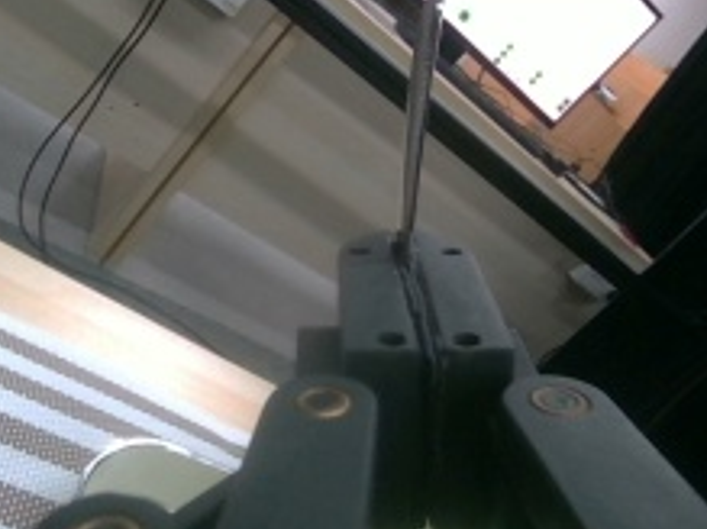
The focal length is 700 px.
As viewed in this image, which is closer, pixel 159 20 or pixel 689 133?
pixel 159 20

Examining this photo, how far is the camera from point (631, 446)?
6.4 cm

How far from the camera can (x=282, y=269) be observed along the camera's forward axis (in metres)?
2.043

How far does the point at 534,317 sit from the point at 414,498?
5.962 feet

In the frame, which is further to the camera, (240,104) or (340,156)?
(340,156)

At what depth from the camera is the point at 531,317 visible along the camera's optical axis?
1836mm

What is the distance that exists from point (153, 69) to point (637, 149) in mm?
1411

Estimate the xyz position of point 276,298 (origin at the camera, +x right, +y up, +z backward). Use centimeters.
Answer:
(-21.1, -9.0, -188.7)

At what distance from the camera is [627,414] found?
4.427 feet

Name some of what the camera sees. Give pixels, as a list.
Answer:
- handle (418, 117)

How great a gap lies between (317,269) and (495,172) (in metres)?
0.620

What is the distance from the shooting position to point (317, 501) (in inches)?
2.26

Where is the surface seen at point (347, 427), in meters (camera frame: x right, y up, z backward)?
(-0.001, -0.016, -0.067)

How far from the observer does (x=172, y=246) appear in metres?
1.696

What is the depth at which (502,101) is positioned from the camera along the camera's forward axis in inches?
70.87

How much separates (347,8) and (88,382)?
954 mm

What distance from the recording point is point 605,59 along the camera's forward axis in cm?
178.7

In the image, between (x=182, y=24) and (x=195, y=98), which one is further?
(x=195, y=98)
